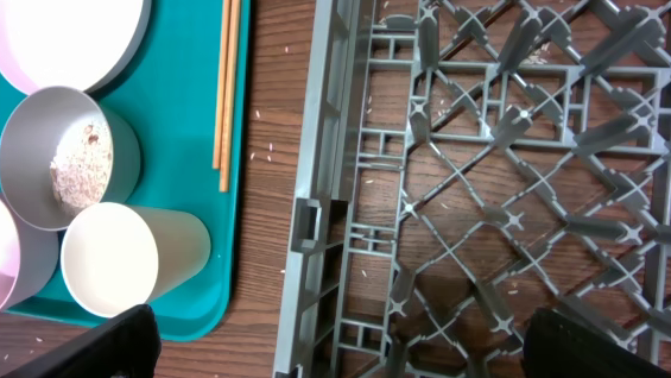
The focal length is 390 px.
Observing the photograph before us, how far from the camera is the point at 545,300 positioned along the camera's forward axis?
267 millimetres

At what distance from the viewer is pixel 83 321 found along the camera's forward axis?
0.350m

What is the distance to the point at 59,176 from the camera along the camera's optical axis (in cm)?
36.2

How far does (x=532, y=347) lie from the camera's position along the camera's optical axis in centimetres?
9.2

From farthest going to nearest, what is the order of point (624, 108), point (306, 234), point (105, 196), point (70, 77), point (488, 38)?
1. point (70, 77)
2. point (105, 196)
3. point (488, 38)
4. point (624, 108)
5. point (306, 234)

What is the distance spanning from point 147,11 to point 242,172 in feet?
0.574

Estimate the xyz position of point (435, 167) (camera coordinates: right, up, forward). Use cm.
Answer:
(7.4, 1.6, 28.7)

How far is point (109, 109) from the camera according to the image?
0.366m

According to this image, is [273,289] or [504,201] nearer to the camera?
[504,201]

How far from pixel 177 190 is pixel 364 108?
0.182 m

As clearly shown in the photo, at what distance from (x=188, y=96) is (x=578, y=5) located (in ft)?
1.028

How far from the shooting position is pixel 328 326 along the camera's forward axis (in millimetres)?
278

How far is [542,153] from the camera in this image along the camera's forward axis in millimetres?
267

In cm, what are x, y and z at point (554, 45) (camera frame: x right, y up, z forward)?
(15.5, 10.1, 26.8)

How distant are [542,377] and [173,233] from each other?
249 mm

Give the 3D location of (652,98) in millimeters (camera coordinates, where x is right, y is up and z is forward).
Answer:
(203, 58, 241)

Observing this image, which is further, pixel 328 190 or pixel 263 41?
pixel 263 41

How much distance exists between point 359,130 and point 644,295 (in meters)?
0.217

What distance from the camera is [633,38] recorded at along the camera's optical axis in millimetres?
195

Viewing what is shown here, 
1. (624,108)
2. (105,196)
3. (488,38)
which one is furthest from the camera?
(105,196)

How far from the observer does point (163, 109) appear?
0.351 m

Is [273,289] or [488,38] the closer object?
[488,38]

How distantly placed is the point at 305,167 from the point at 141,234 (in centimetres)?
12.7
